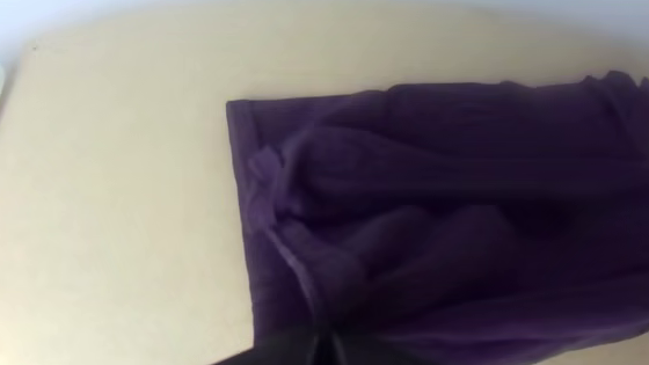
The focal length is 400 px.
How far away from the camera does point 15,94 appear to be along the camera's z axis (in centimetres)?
31.9

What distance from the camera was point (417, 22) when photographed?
0.438 metres

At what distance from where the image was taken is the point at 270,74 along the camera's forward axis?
0.354m

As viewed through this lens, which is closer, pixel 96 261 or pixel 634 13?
pixel 96 261

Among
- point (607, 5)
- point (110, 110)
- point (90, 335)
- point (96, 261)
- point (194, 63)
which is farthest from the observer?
point (607, 5)

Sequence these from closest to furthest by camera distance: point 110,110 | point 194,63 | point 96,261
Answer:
point 96,261
point 110,110
point 194,63

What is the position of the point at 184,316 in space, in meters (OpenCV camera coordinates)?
(-0.087, 0.082, 0.227)

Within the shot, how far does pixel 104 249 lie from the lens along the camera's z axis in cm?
24.4

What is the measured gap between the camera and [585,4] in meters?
0.590

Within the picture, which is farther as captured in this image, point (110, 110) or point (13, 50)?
point (13, 50)

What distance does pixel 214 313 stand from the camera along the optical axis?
0.231 m

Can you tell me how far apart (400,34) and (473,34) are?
10.3 cm

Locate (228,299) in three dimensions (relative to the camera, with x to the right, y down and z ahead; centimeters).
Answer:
(-6.0, 7.2, 23.7)

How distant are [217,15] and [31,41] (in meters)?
0.239

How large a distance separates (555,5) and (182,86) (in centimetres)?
65.2

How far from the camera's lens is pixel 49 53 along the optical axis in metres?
0.355

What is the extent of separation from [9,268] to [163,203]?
0.135 m

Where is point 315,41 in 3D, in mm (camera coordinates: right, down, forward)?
(-9, -144, 390)

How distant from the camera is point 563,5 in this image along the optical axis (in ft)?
1.949

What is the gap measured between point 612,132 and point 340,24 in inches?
12.03

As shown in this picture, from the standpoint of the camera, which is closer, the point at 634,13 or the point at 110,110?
the point at 110,110

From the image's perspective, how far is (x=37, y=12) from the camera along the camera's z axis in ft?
1.468

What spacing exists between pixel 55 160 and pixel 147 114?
9.0cm
